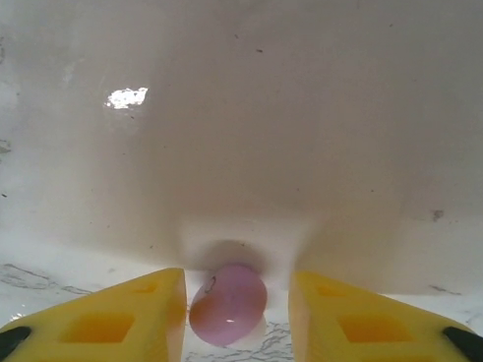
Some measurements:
Question: Give me the width of the pink earbud, please.
Answer: 0.017 m

